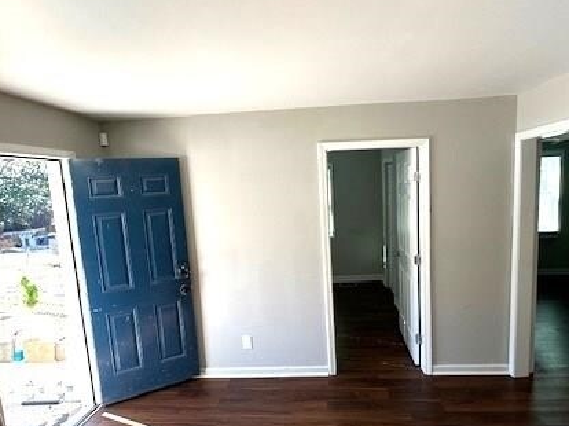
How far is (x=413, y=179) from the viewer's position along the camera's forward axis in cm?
290

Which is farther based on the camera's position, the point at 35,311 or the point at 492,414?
the point at 35,311

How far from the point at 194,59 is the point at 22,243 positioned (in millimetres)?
2033

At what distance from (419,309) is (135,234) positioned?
2405 mm

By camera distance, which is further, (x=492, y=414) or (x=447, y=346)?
(x=447, y=346)

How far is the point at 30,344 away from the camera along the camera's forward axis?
313 centimetres

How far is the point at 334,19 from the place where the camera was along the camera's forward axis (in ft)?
4.35

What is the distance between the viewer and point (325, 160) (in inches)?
113

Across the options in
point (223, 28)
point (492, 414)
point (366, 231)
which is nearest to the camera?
point (223, 28)

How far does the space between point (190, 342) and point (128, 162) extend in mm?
1579

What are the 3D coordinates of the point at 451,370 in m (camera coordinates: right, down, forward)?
(1.42, 1.33, 2.86)

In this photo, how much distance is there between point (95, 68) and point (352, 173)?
14.3 ft

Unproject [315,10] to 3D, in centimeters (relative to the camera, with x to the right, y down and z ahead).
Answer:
(11, -70, 125)

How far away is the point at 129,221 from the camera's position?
9.28 feet

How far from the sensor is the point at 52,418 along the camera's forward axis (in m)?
2.73

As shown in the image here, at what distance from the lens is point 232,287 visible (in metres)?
3.08

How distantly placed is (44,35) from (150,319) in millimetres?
2166

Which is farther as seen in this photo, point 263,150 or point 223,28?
point 263,150

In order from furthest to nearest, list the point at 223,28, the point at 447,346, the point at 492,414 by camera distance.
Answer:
the point at 447,346 > the point at 492,414 > the point at 223,28

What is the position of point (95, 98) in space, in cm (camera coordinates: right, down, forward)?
(-118, -72, 237)

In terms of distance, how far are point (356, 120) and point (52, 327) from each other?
10.0ft

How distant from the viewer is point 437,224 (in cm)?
277

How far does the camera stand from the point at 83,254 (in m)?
2.73
